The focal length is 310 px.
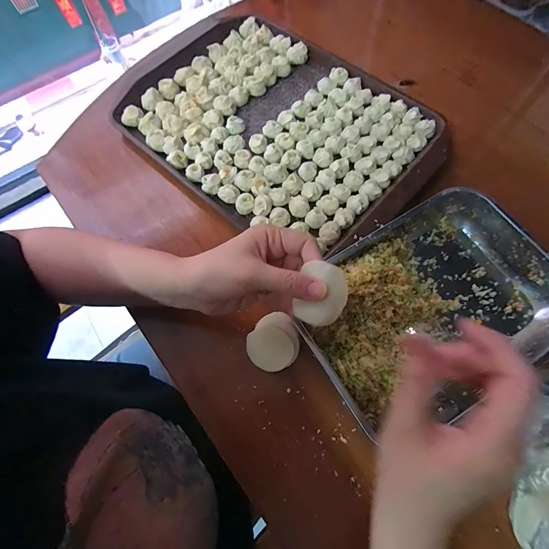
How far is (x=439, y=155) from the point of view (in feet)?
1.24

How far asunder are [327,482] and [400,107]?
1.518 ft

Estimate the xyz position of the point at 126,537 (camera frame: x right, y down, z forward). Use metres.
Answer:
(-0.108, 0.192, 0.221)

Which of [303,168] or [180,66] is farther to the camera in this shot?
[180,66]

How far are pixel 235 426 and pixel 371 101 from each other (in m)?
0.45

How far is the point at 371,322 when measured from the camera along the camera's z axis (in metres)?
0.30

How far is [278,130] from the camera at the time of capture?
41.9 cm

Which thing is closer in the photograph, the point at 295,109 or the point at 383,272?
the point at 383,272

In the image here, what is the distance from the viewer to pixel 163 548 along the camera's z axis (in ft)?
0.77

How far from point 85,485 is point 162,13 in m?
1.80

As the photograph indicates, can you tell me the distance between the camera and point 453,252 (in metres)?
0.35

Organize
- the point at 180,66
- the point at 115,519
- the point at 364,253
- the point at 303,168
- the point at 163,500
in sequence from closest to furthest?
the point at 115,519, the point at 163,500, the point at 364,253, the point at 303,168, the point at 180,66

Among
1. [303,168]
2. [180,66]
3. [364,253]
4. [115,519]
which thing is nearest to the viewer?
[115,519]

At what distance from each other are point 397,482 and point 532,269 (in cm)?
27.2

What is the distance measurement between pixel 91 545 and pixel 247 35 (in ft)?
2.08

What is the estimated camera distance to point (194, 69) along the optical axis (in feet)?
1.54

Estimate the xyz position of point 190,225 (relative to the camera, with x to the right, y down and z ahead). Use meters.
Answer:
(-0.106, -0.062, 0.394)

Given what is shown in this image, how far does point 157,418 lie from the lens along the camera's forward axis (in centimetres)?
34.0

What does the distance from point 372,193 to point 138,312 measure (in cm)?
30.3

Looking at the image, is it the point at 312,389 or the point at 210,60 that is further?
the point at 210,60

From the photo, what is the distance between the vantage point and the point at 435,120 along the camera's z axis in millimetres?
409

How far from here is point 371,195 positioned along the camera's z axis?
372 mm

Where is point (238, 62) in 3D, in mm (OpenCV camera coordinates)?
(-53, -319, 470)
